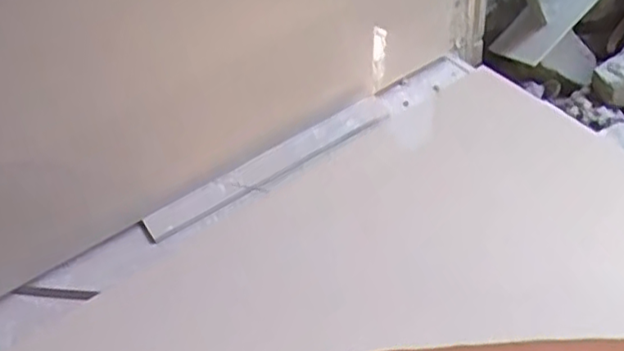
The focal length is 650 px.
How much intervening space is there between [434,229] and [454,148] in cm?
10.1

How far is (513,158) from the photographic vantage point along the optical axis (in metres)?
0.756

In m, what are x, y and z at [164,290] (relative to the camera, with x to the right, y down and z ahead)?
(-0.147, 0.115, 0.646)

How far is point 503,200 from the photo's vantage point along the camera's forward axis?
777 millimetres

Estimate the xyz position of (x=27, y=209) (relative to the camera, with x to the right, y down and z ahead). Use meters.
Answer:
(-0.282, 0.034, 0.644)

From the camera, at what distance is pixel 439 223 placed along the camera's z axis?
2.525 ft

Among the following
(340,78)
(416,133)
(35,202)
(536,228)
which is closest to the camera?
(35,202)

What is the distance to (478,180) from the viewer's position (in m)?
0.761

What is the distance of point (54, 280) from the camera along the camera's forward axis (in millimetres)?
641

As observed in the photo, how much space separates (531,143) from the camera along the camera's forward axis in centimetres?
75.0

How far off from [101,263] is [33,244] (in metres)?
0.109

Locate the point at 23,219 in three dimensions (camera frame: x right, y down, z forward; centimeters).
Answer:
(-29.1, 4.4, 65.4)

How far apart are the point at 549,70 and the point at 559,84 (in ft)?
0.079

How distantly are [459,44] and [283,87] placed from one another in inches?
9.05

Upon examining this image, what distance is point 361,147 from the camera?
2.253 ft

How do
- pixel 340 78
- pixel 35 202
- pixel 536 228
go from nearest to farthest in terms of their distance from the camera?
pixel 35 202
pixel 536 228
pixel 340 78

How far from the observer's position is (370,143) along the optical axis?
68.8 centimetres

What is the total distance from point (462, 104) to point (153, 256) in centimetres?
36.5

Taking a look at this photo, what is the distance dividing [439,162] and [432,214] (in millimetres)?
64

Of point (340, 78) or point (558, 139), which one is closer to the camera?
point (558, 139)

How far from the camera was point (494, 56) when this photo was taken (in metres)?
0.903

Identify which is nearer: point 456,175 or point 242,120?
point 456,175

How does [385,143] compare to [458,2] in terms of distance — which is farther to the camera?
[458,2]
